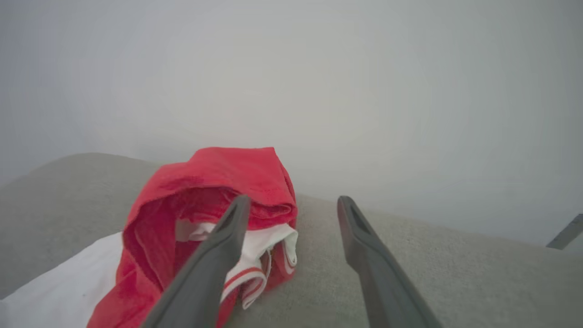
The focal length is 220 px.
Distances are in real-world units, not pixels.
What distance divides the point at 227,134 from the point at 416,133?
33.5 cm

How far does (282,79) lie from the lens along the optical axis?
0.37m

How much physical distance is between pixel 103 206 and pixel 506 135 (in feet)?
1.81

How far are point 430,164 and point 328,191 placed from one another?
17.5 centimetres

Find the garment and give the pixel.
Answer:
(200, 214)

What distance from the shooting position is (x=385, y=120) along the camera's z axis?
1.096 ft

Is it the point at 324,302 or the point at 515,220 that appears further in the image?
the point at 515,220

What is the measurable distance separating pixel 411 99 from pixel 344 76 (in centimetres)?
10.0

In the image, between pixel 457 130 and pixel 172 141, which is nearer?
pixel 457 130

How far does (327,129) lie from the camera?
36.9 cm

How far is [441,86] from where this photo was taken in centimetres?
29.6

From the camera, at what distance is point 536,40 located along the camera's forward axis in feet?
0.79

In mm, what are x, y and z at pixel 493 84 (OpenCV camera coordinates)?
(256, -101, 274)

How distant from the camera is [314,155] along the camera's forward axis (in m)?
0.40

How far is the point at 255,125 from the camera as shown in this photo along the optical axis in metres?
0.41

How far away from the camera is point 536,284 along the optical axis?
0.20 meters

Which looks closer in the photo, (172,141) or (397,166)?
(397,166)

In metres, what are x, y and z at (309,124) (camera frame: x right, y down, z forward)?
(0.031, -0.066, 0.376)
